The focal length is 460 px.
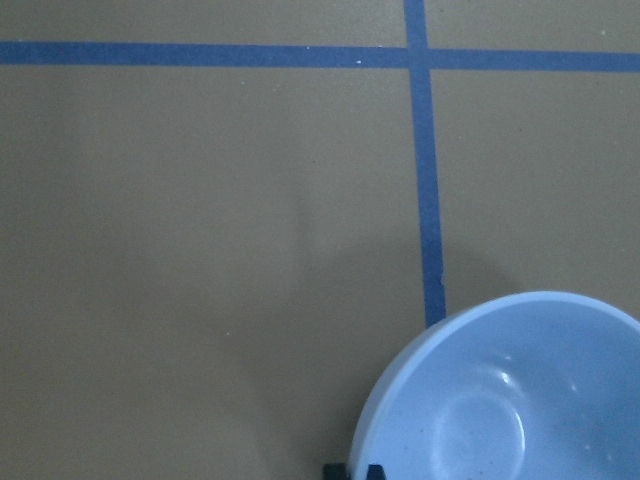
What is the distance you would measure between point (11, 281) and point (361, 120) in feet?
0.535

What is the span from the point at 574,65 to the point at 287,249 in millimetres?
170

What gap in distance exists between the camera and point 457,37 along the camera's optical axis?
22.3cm

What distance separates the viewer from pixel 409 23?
220mm

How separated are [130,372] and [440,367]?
5.05 inches

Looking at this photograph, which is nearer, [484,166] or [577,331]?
[577,331]

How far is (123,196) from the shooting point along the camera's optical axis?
7.70 inches

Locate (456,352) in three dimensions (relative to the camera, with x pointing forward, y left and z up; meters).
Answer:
(0.192, -0.056, -0.046)

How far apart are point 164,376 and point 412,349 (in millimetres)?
102

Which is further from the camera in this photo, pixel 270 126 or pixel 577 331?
pixel 270 126

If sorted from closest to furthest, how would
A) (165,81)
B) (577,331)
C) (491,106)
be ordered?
1. (577,331)
2. (165,81)
3. (491,106)

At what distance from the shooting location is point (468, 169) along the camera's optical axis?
0.219 m

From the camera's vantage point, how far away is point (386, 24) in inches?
8.58

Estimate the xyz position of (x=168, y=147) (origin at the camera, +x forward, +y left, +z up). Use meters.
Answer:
(0.200, 0.065, 0.041)

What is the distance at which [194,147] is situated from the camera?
0.201 metres

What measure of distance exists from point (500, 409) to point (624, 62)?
0.184 meters

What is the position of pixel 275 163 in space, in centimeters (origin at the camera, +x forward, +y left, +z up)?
(20.6, 2.0, 3.5)

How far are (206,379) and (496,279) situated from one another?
13.8 cm

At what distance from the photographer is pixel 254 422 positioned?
0.647 ft

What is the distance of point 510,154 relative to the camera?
0.730 feet

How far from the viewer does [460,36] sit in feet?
0.732

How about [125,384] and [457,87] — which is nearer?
[125,384]

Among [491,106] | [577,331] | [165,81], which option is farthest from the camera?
[491,106]
